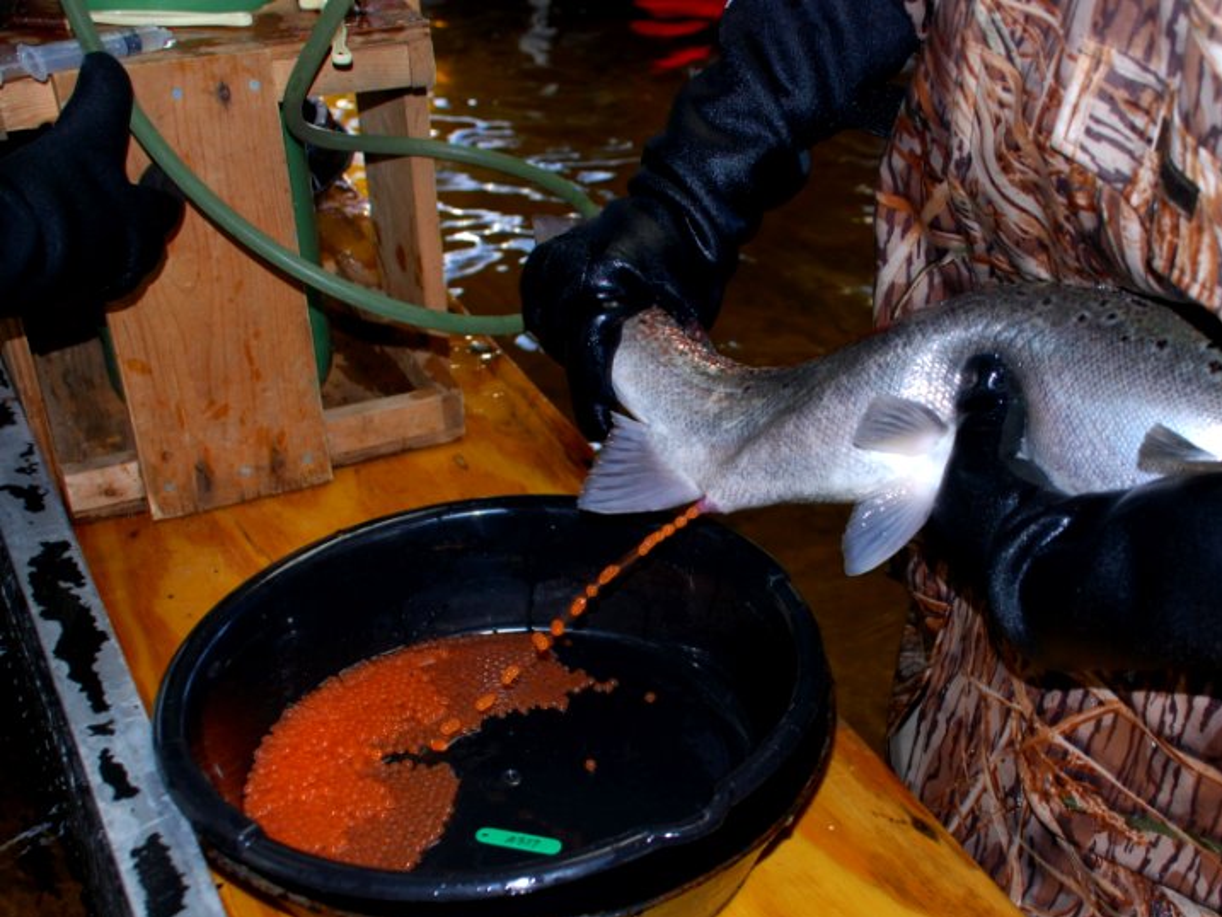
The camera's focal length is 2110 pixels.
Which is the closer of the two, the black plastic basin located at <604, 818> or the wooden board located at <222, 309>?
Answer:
black plastic basin
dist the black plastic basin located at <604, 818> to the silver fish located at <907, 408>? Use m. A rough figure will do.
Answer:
0.27
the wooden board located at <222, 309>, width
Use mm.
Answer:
124
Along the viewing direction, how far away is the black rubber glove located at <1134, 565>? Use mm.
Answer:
983
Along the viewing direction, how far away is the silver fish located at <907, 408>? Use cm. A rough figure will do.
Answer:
110
